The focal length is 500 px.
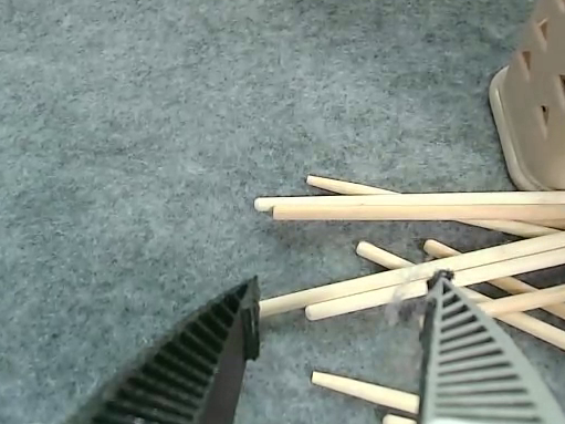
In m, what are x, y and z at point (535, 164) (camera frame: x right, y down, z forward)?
(0.093, -0.018, 0.186)

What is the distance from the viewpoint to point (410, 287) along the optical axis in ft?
0.565

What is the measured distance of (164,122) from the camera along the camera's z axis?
22.7 centimetres

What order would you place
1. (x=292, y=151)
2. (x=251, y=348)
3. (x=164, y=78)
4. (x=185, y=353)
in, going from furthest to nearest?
(x=164, y=78) > (x=292, y=151) > (x=251, y=348) > (x=185, y=353)

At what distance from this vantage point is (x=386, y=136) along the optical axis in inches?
8.45

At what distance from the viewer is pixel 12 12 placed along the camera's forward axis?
0.269m

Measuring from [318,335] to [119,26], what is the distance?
188 millimetres

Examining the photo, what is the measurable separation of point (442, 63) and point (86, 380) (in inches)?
7.82

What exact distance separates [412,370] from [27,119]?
0.201 meters

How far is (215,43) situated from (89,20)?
0.234ft

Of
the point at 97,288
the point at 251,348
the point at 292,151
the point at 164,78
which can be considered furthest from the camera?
the point at 164,78

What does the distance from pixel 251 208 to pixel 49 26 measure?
15.7 centimetres

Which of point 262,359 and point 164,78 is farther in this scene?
point 164,78

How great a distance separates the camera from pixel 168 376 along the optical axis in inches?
3.73

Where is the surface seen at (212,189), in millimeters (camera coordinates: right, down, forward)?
(-29, -9, 208)

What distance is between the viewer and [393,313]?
0.179 meters

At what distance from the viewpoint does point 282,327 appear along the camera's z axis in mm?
180

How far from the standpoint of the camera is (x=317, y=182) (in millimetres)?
203

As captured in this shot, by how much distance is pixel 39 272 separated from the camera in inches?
7.76

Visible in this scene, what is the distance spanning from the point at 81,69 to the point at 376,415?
0.206m

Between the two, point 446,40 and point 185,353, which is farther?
point 446,40

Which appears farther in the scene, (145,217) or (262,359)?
(145,217)

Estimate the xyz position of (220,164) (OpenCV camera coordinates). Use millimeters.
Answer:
(-27, -20, 214)
